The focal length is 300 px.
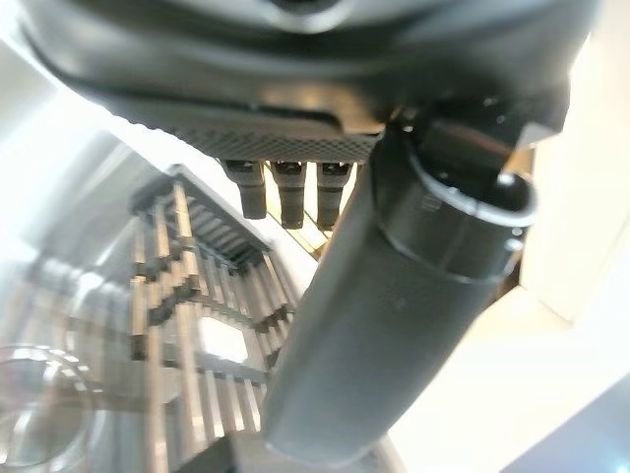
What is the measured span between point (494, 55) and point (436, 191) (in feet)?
0.070

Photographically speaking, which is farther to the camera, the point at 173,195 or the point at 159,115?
the point at 173,195

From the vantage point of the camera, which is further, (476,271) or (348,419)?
(348,419)

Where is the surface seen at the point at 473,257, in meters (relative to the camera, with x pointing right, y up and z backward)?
(0.025, -0.001, -0.053)

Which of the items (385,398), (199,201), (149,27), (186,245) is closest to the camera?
(149,27)

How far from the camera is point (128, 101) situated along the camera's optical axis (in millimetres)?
55

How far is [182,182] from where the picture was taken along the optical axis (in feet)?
1.366

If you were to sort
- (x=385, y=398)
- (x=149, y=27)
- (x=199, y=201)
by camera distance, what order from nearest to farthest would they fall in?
(x=149, y=27), (x=385, y=398), (x=199, y=201)

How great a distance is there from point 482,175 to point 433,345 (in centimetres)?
3.5

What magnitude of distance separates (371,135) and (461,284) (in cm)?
3.7

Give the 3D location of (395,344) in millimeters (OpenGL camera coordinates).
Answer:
(14, -20, -63)

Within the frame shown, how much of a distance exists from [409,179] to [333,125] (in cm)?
2.1

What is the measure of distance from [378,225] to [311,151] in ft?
0.108

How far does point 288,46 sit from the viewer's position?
0.045 meters

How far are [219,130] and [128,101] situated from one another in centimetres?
1.7

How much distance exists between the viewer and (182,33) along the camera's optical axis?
44 millimetres

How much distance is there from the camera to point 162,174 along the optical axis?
40.8 centimetres

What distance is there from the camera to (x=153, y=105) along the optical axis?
2.23 inches

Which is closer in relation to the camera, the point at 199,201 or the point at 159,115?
the point at 159,115

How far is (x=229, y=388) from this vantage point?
1.062 ft

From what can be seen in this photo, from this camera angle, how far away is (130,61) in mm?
48

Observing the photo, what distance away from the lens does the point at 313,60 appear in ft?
0.153

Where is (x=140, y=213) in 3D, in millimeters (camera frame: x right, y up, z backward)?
(-250, 47, -399)
